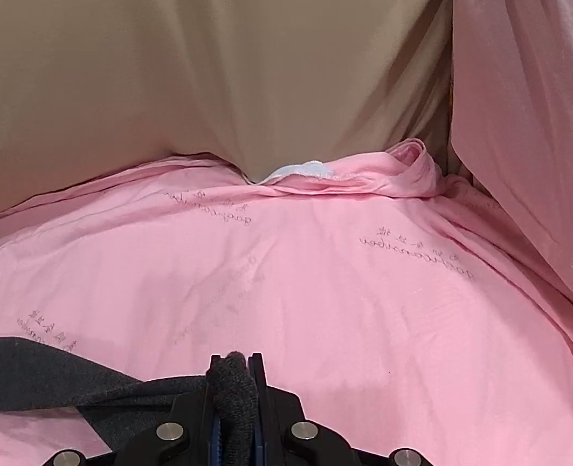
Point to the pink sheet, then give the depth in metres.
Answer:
[344,288], 0.248 metres

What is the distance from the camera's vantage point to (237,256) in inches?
10.72

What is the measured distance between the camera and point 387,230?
301 mm

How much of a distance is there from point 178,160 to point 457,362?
351mm

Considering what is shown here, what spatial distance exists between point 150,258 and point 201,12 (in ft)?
0.724

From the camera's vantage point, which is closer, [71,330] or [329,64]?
[71,330]

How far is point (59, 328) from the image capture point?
207 millimetres

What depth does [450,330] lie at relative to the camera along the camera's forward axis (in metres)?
0.216

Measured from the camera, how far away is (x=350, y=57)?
0.914 feet

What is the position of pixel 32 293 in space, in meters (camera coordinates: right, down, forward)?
(-0.228, 0.047, 0.233)

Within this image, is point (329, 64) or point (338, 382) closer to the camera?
point (338, 382)

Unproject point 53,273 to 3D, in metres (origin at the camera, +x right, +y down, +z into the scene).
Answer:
(-0.214, 0.031, 0.252)

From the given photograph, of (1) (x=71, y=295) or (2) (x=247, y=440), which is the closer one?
(2) (x=247, y=440)

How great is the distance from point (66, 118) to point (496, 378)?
1.435 feet

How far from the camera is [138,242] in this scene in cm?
28.4

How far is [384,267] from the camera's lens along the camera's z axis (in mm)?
265

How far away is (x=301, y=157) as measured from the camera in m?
0.349

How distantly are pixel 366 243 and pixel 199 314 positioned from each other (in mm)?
154
